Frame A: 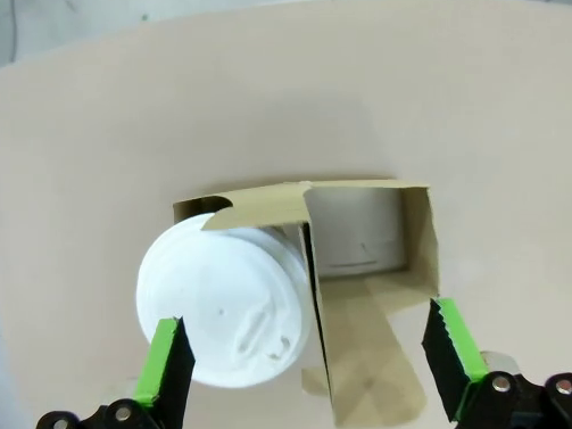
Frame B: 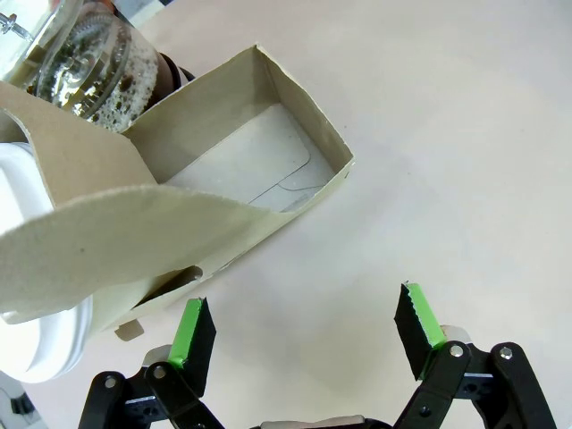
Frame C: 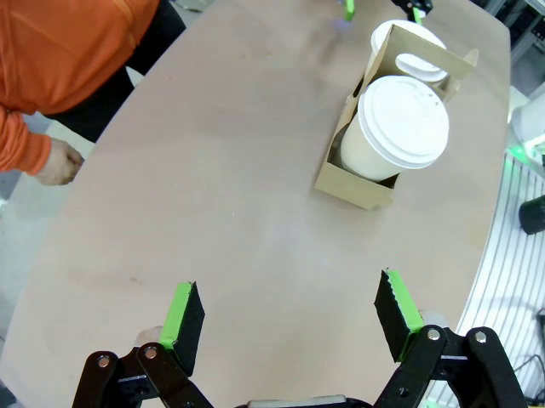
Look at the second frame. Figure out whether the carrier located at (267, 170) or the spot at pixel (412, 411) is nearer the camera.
the spot at pixel (412, 411)
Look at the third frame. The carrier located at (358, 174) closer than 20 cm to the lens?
no
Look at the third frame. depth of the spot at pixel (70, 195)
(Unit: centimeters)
40.2 cm
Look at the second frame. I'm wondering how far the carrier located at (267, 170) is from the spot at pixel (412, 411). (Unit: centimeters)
20.4 cm
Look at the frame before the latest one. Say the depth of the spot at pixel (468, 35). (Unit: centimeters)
22.9 cm
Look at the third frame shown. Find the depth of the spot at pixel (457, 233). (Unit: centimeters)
40.1 cm
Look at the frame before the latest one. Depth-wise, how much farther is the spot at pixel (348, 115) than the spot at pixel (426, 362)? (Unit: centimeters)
14.3 cm
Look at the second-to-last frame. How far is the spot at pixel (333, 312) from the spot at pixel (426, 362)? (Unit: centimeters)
13.8 cm
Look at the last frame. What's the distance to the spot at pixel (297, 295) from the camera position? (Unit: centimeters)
37.7 cm
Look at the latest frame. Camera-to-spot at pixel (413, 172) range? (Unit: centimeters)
42.2 cm
